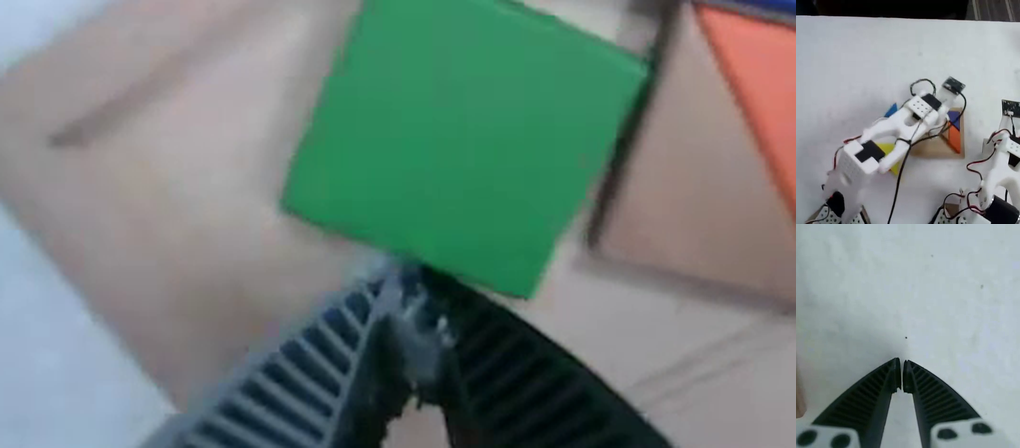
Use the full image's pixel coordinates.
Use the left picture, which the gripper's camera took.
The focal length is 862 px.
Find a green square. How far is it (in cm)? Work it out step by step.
Pixel: (463, 121)
Endpoints: (329, 73), (590, 189)
Apparent size = √((590 − 329)² + (189 − 73)²) = 286 px
Physical size ≈ 3.6 cm
Distance from the camera = focal length × physical size ÷ apparent size = 862 × 3.6 ÷ 286 = 10.9 cm
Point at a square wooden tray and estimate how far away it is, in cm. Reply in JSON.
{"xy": [140, 44], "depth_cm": 10.9}
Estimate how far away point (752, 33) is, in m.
0.104
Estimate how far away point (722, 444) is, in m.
0.132
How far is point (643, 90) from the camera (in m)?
0.110
